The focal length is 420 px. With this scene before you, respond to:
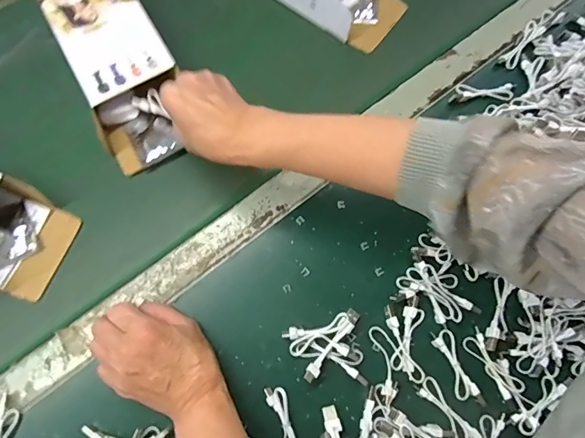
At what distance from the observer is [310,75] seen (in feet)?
2.008

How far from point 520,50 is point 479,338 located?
0.348m

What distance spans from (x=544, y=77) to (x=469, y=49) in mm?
92

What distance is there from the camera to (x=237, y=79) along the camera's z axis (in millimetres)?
630

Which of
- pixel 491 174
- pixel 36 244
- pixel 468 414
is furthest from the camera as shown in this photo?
pixel 36 244

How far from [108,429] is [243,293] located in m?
0.171

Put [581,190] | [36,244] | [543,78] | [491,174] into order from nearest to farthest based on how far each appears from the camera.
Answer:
[581,190], [491,174], [36,244], [543,78]

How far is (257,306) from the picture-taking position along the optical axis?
0.420 meters

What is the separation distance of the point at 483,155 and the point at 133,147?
0.359m

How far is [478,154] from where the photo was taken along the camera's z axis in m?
0.299

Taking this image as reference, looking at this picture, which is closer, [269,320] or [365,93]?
[269,320]

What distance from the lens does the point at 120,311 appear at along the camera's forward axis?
1.235 ft

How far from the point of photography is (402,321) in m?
0.413

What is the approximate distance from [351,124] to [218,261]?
197mm

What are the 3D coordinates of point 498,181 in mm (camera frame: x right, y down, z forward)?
(143, -26, 293)

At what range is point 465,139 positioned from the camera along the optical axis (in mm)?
303

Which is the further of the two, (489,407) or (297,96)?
(297,96)

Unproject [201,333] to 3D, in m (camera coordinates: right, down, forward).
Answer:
(-0.085, 0.107, 0.394)

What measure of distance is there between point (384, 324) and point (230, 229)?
18.5 centimetres

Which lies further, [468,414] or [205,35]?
[205,35]

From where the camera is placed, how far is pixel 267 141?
0.362m

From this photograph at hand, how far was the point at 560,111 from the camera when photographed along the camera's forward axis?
0.449 m

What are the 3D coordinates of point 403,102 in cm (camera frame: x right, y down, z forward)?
(13.0, -13.6, 49.4)
